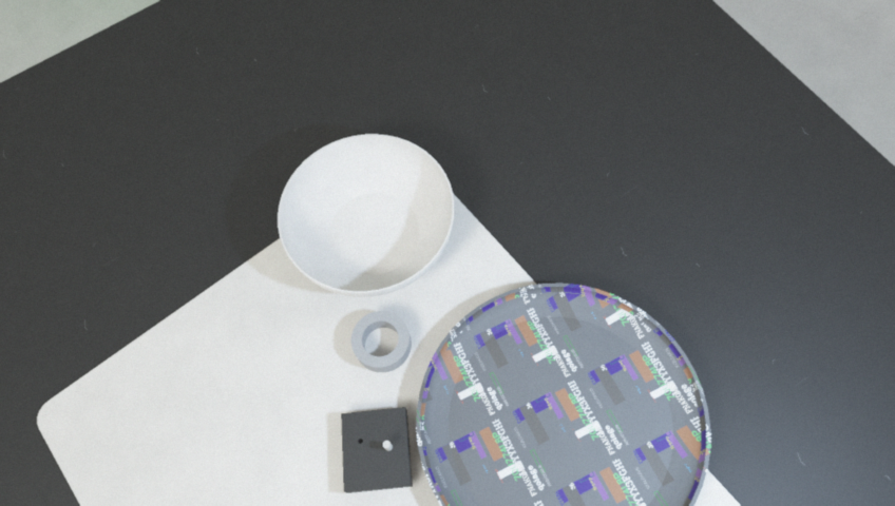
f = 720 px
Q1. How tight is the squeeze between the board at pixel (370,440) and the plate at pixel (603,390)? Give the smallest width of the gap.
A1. 1 cm.

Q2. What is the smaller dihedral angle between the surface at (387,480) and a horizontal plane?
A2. 0°.

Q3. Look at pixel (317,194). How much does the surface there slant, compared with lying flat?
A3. 45°.

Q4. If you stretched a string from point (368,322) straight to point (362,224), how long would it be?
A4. 11 cm.

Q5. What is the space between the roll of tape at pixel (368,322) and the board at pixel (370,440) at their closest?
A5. 3 cm.

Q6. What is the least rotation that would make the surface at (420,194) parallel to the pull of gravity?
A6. 52°.

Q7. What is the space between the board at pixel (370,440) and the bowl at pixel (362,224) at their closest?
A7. 10 cm.

